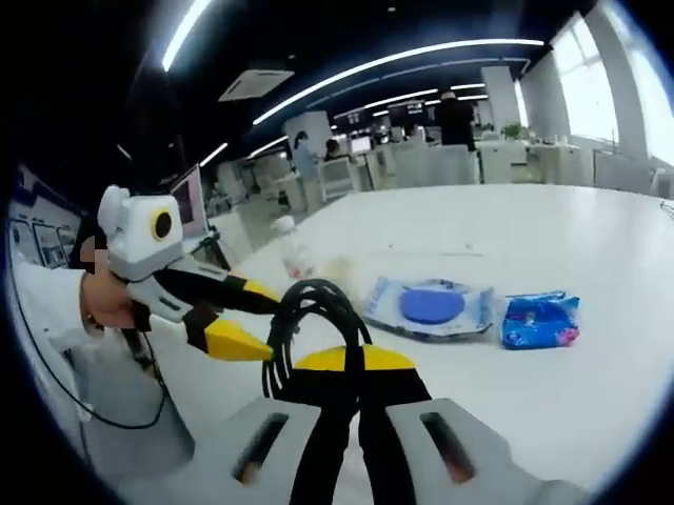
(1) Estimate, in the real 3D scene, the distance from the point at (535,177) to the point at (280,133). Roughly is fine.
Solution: 5.7 metres
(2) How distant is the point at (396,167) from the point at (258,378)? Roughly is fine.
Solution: 1.2 metres
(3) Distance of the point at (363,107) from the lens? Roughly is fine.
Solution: 3.1 metres
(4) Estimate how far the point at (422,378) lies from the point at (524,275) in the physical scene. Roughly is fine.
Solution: 0.3 metres
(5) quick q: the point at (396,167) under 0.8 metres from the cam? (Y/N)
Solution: N
